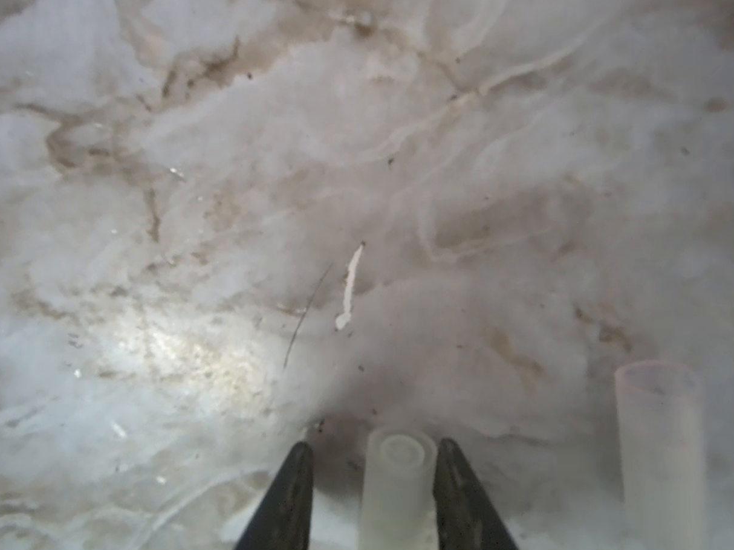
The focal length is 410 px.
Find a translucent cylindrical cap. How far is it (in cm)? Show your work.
Position in the image: (659, 389)
Edge pixels: (621, 464), (705, 460)
Apparent span = √((705 - 621)² + (464 - 460)²) = 84 px
True span ≈ 1.9 cm
Distance = focal length × true span / apparent span = 410 × 1.9 / 84 = 9.3 cm
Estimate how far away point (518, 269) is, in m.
0.089
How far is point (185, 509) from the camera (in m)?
0.100
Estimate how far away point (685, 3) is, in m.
0.080
